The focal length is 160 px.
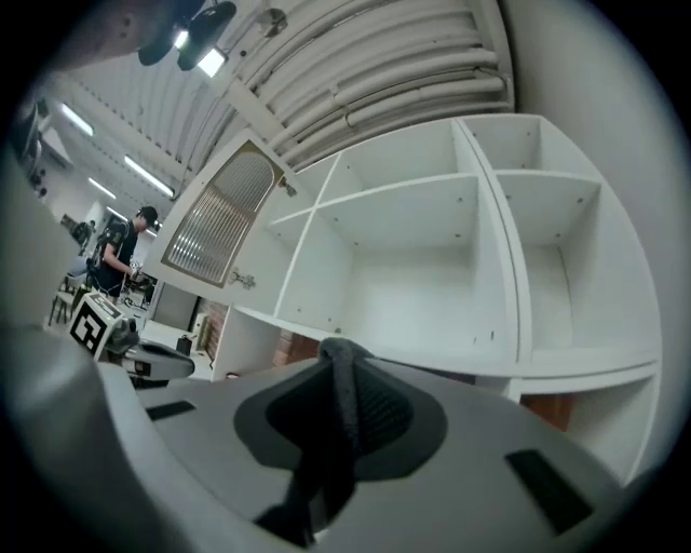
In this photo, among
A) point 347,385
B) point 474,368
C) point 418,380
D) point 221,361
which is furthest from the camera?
point 221,361

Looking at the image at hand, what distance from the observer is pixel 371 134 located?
94.1 cm

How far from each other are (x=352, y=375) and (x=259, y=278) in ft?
1.918

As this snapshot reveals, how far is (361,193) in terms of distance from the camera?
14.01 inches

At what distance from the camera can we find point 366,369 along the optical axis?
9.2cm

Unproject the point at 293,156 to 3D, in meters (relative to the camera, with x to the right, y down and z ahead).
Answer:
(-0.480, -1.057, 1.192)

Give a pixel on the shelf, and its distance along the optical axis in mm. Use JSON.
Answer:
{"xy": [432, 254], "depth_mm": 462}

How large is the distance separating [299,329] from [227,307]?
4.430ft

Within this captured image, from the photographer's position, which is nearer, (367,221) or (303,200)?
(367,221)

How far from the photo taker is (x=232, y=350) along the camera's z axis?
47.5cm

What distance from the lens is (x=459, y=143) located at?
33.8 centimetres

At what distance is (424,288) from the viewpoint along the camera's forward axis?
0.438 m

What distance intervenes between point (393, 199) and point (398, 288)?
25.8cm

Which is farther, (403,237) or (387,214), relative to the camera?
(403,237)

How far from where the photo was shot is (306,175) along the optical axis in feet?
2.239

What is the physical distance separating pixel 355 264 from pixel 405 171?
1.352 feet

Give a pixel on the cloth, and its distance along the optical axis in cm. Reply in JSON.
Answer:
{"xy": [346, 406], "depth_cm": 9.3}

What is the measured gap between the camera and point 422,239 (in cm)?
44.5

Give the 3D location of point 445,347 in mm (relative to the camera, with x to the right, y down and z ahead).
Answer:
(243, 175, 354)
